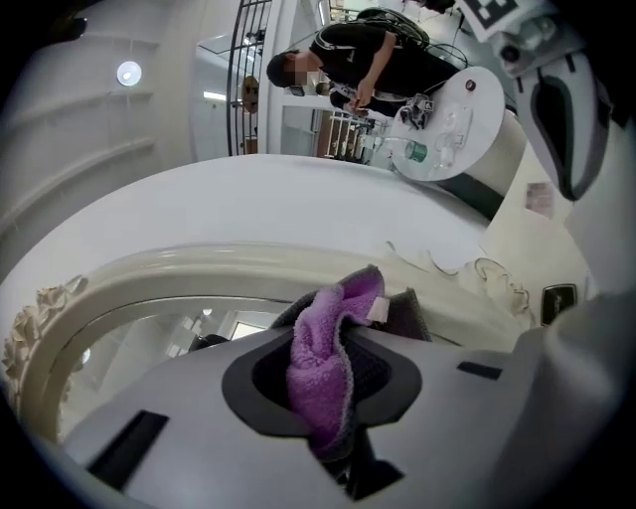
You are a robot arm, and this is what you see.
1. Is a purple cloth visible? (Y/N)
Y
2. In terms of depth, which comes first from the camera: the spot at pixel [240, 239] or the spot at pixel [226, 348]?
spot at pixel [226, 348]
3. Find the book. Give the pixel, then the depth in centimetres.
Not found
